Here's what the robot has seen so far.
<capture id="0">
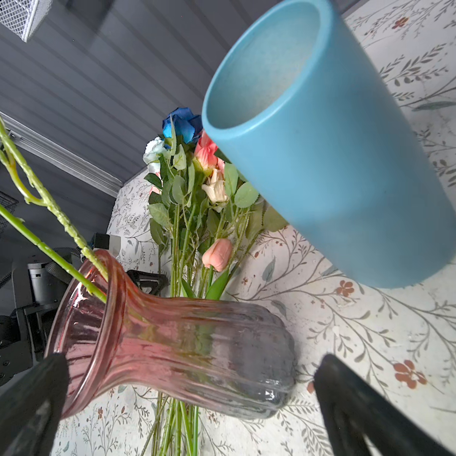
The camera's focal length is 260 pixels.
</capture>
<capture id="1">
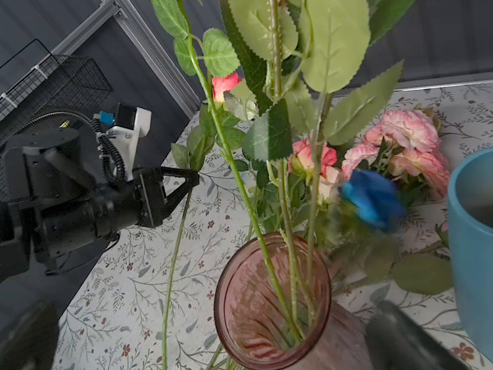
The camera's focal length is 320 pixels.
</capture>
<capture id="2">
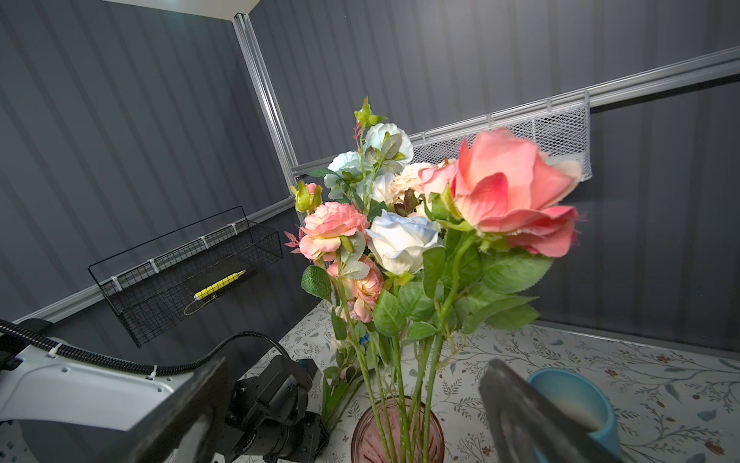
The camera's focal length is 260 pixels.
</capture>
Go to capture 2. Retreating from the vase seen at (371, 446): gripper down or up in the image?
Up.
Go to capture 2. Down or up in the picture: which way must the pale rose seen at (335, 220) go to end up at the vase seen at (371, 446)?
Down.
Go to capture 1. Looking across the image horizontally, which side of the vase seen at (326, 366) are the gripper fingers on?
Left.
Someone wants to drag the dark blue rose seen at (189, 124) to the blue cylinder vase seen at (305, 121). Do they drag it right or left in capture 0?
Right.
